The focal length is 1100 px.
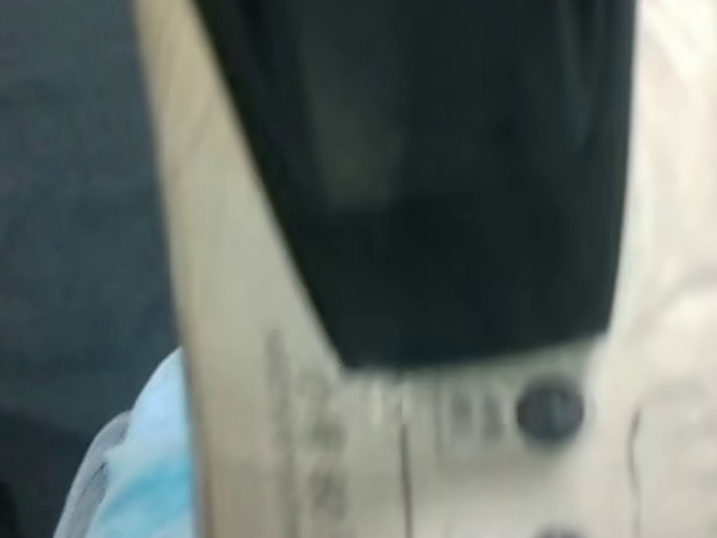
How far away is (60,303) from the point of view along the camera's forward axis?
1.281 ft

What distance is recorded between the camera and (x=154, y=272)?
1.313 feet

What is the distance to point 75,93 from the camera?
1.389ft

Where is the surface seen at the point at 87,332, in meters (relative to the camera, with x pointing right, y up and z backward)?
(-0.094, -0.022, -0.389)

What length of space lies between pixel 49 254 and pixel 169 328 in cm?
4.9

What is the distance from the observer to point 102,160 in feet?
1.350

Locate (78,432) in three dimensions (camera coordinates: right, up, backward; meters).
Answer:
(-0.093, -0.054, -0.378)

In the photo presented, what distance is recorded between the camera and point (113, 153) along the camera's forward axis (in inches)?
16.25

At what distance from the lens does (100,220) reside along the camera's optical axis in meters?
0.401

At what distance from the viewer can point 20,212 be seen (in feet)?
1.318

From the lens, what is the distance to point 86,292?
1.287 feet

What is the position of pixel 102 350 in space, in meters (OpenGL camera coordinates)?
(-0.088, -0.028, -0.389)

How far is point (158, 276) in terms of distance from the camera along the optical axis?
400mm
